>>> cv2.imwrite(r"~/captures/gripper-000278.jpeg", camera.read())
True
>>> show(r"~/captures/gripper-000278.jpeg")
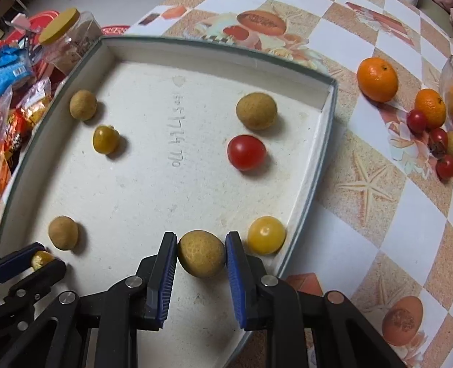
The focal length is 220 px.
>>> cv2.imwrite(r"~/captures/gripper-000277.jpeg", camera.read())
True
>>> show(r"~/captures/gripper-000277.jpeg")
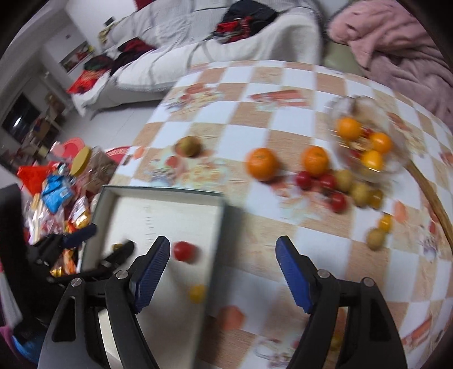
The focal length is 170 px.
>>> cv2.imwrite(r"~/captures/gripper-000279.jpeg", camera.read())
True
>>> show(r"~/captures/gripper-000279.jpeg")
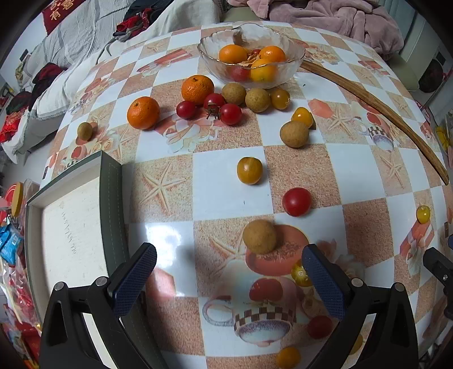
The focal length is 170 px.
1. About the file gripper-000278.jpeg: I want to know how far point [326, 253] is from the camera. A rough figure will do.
From where the picture was taken, point [326, 253] is about 0.13m away.
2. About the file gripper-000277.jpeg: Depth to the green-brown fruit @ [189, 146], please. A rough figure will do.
The distance between the lens and the green-brown fruit @ [189, 146] is 0.24m.
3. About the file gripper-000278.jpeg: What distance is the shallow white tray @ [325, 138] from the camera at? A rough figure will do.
Measured from the camera, the shallow white tray @ [325, 138] is 0.12m away.
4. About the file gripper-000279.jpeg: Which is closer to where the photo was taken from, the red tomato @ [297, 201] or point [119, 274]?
From the camera's viewpoint, the closer of the red tomato @ [297, 201] and point [119, 274] is point [119, 274].
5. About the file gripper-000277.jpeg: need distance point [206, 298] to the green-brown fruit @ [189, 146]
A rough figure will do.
The actual distance between point [206, 298] and the green-brown fruit @ [189, 146] is close to 0.20m.
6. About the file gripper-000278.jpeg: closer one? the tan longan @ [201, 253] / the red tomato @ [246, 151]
Between the tan longan @ [201, 253] and the red tomato @ [246, 151], the one more in the foreground is the tan longan.
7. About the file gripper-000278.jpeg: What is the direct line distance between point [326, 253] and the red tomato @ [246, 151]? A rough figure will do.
The direct distance between point [326, 253] and the red tomato @ [246, 151] works out to 0.08m.
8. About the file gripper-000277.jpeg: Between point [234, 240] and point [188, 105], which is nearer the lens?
Weighing point [188, 105] against point [234, 240] for camera distance, the nearer is point [234, 240].
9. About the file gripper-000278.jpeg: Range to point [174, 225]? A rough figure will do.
Point [174, 225] appears at a camera distance of 0.14m.
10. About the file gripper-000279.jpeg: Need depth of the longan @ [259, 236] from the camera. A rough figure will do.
The camera sees the longan @ [259, 236] at a depth of 0.12m.
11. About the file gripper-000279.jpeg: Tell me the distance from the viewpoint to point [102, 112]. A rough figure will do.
Measured from the camera, point [102, 112] is 0.20m away.
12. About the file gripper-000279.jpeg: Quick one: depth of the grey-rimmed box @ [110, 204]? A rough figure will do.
Relative to the camera, the grey-rimmed box @ [110, 204] sits at a depth of 0.13m.
